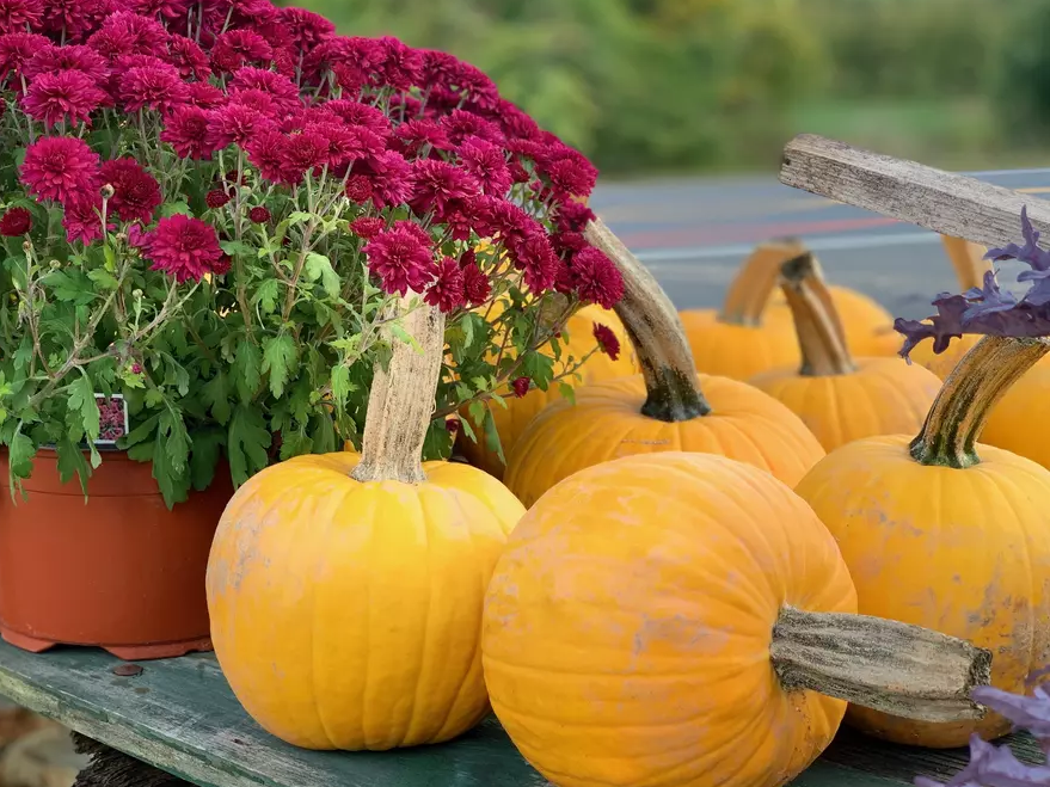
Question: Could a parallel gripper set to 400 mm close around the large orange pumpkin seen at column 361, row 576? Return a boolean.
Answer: True

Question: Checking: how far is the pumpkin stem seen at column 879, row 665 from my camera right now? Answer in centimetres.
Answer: Around 109.2 cm.

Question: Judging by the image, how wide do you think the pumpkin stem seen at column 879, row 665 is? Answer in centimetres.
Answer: Around 5.2 cm.

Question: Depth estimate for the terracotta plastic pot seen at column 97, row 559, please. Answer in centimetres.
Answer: Around 137.9 cm.

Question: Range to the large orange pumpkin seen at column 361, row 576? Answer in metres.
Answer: Around 1.205 m.

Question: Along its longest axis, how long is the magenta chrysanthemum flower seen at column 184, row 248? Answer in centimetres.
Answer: Around 5.8 cm.

